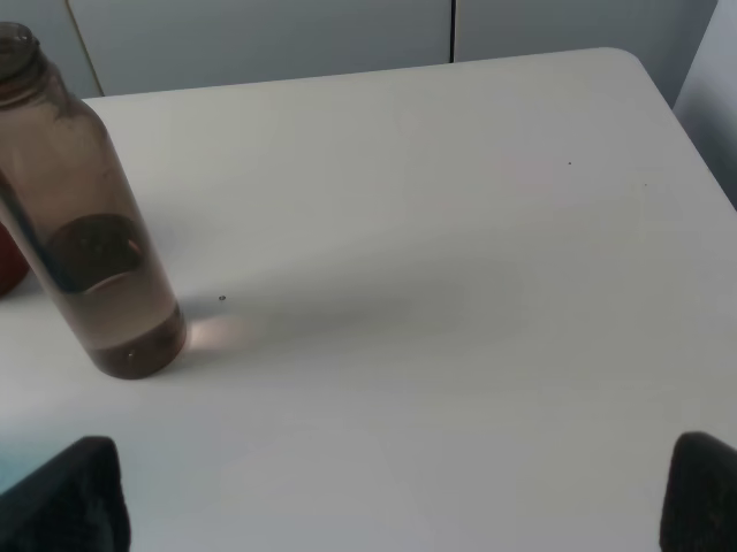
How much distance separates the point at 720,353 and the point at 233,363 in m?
0.264

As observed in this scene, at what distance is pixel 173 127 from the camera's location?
0.539 metres

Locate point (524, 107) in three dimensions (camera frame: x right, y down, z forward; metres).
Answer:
(0.118, -0.131, 0.542)

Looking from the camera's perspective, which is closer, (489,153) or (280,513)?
(280,513)

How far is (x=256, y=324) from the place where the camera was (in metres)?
0.405

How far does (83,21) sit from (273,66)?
0.582 feet

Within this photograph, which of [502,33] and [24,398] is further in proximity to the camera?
[502,33]

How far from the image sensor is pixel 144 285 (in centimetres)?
35.2

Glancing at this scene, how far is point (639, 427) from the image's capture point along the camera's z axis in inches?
13.84

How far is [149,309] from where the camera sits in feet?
1.189

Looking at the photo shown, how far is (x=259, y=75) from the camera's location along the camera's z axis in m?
0.697

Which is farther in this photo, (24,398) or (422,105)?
(422,105)

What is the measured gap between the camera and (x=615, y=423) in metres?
0.353

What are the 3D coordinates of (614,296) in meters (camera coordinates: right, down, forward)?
(0.142, 0.011, 0.411)

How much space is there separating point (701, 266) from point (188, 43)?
49.8 cm

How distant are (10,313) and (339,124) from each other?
260mm

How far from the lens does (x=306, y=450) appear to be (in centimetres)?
34.8

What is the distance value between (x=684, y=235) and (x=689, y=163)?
2.95 inches

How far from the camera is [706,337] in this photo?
1.276 feet

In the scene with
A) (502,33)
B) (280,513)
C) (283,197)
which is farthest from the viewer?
(502,33)

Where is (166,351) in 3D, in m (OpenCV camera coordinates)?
(-0.112, 0.040, 0.385)

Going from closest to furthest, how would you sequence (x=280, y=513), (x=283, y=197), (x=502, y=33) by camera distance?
1. (x=280, y=513)
2. (x=283, y=197)
3. (x=502, y=33)
